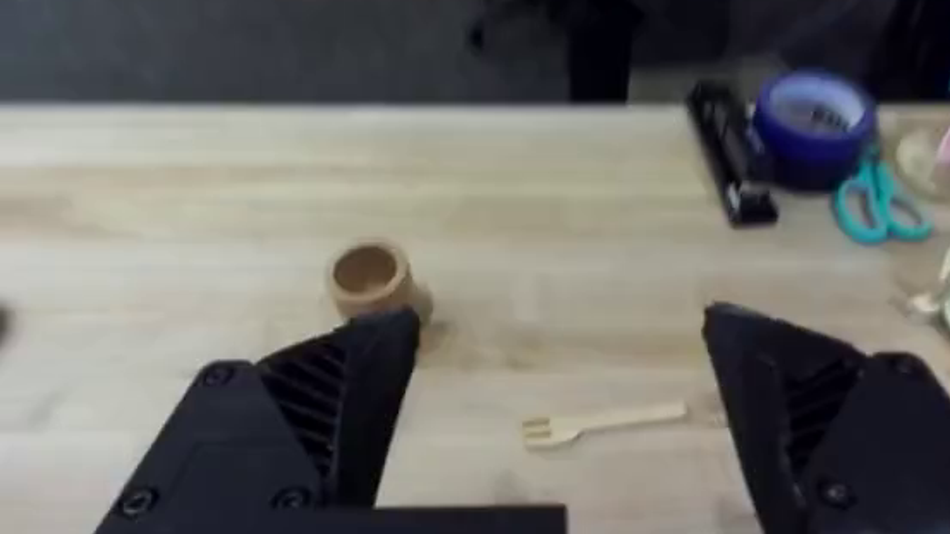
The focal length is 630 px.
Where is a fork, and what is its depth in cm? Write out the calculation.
Pixel: (552, 431)
Opposite edges: (523, 435), (688, 415)
Apparent size = √((688 − 523)² + (435 − 415)²) = 166 px
Physical size ≈ 11.4 cm
Distance = focal length × physical size ÷ apparent size = 630 × 11.4 ÷ 166 = 43.3 cm
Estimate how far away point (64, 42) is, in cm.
237.8
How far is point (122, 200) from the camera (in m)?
0.561
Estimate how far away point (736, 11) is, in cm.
244.2
